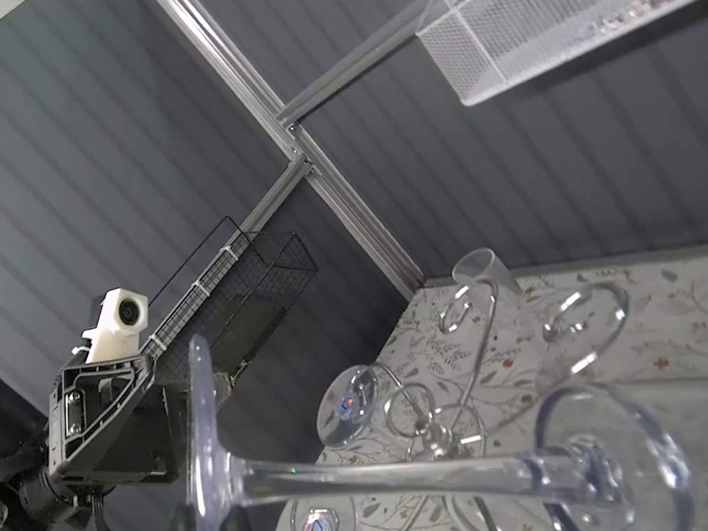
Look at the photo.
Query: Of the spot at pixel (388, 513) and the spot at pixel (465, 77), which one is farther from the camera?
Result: the spot at pixel (388, 513)
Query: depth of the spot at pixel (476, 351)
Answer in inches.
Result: approximately 34 in
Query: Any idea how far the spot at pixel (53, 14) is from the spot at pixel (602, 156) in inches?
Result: approximately 35 in
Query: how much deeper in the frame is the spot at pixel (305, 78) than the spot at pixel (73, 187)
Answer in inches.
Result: approximately 7 in
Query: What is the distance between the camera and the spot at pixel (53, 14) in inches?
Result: approximately 29 in
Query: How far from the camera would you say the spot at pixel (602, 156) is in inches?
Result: approximately 31 in
